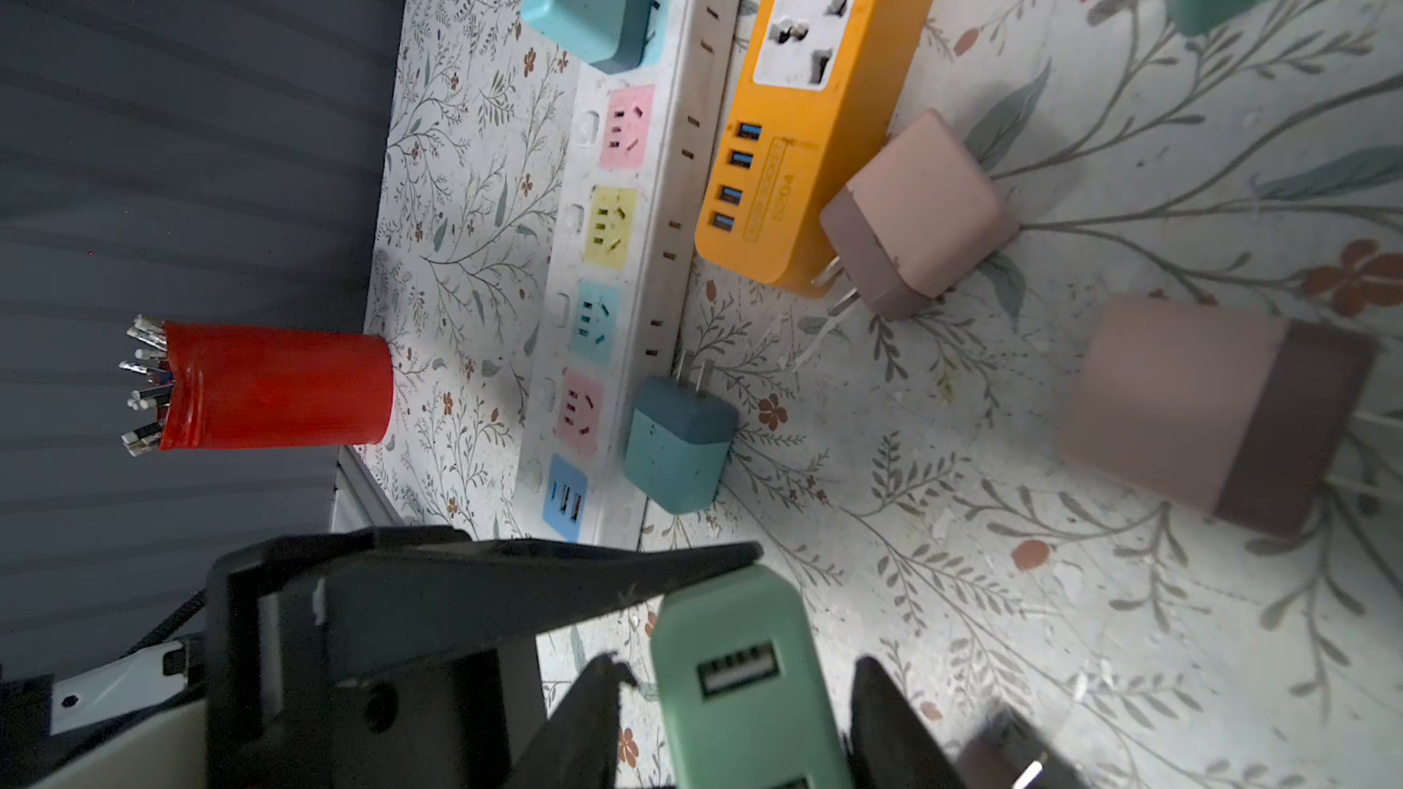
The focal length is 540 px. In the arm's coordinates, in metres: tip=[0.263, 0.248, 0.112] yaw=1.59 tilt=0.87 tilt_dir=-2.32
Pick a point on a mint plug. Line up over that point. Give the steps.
Mint plug: at (755, 741)
Going straight down, the gripper lands at: (740, 689)
Gap right in the picture ≈ 0.012 m
Gap up in the picture ≈ 0.000 m
Picture right, in the arm's axes = (cos(yaw), sin(yaw)) = (cos(1.59), sin(1.59)) = (-0.019, 1.000)
Picture up, in the arm's axes = (-sin(yaw), cos(yaw)) = (-1.000, -0.019)
Move = gap right × picture right + gap up × picture up = 0.012 × (-0.019, 1.000) + 0.000 × (-1.000, -0.019) = (0.000, 0.012) m
New position = tip + move = (0.263, 0.248) + (0.000, 0.012) = (0.263, 0.260) m
Length of the move = √(0.000² + 0.012²) = 0.012 m
Already lined up (within 0.02 m)? 0.012 < 0.02, so yes
